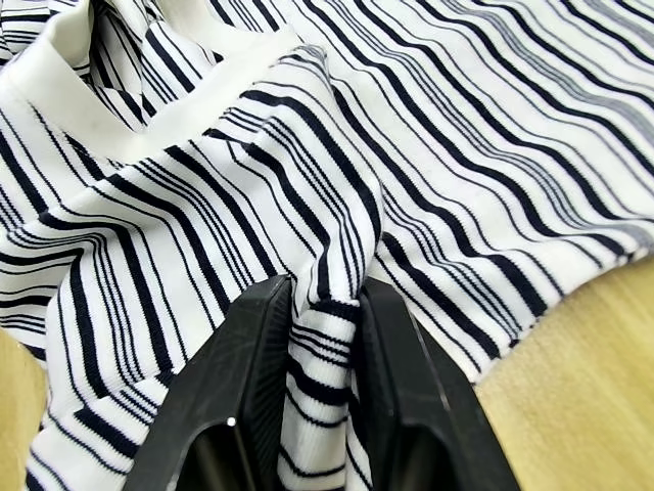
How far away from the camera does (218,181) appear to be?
0.353 ft

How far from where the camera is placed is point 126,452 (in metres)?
0.081

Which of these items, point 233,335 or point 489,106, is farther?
point 489,106

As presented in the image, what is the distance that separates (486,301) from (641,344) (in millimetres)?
48

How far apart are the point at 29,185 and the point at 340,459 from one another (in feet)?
0.483

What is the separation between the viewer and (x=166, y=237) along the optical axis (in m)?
0.110

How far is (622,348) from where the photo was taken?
8.9cm

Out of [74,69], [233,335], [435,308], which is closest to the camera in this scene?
[233,335]

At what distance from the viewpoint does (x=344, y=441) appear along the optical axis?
3.11 inches

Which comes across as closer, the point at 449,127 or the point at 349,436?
the point at 349,436

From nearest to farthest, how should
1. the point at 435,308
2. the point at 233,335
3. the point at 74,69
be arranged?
the point at 233,335, the point at 435,308, the point at 74,69

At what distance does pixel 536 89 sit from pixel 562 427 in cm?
11.3

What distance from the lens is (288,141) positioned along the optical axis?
103 mm

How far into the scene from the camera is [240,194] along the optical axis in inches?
4.25

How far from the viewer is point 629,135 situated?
0.100 meters

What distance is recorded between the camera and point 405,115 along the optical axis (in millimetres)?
117

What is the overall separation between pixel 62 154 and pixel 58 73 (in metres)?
0.033

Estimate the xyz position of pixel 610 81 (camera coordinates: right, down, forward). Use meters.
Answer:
(0.102, -0.065, 0.109)

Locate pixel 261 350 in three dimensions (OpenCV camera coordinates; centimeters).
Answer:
(-1.3, 1.8, 6.3)

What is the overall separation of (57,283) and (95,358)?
35 millimetres

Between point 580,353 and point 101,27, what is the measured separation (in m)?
0.239

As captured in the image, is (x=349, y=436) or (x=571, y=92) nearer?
(x=349, y=436)

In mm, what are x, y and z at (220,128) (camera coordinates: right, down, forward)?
(-38, -48, 110)
